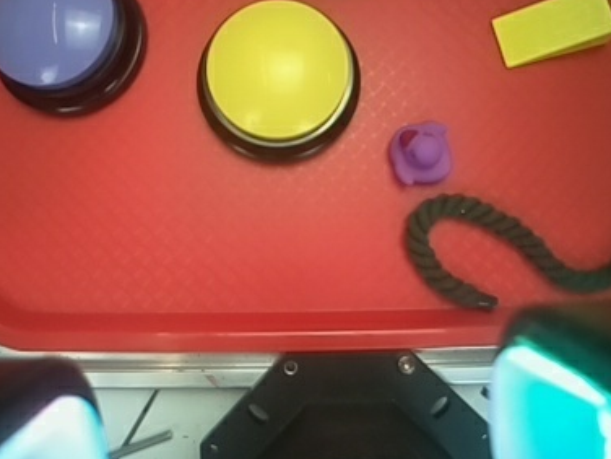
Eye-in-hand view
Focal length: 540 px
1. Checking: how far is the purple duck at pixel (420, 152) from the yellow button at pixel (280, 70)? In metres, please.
I get 0.082 m.
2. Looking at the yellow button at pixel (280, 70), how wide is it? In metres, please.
Approximately 0.079 m.
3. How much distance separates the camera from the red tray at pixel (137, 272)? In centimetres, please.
That's 29.1 cm.
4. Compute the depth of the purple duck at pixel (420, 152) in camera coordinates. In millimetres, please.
I'd estimate 276 mm.
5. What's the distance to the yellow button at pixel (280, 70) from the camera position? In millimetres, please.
Maybe 268 mm.
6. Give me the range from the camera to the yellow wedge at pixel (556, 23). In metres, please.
Somewhere near 0.294 m.
